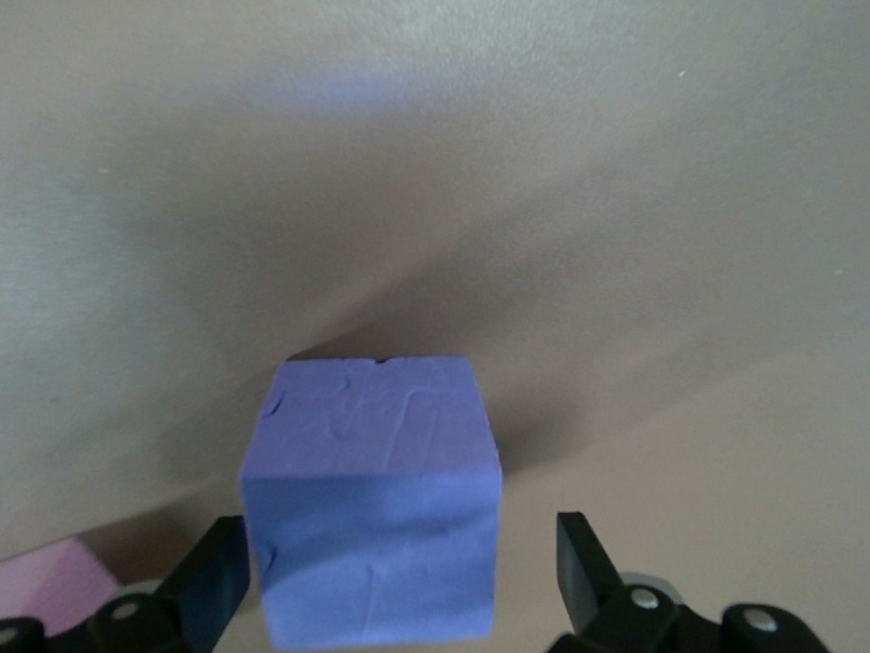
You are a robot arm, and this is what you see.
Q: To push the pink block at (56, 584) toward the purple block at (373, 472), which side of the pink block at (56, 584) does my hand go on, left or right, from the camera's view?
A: left
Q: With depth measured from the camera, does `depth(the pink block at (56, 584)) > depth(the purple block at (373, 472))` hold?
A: yes
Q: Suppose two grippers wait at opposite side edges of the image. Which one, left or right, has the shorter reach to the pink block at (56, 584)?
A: left
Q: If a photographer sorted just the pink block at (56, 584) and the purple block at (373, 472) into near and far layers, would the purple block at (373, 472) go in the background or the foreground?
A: the foreground
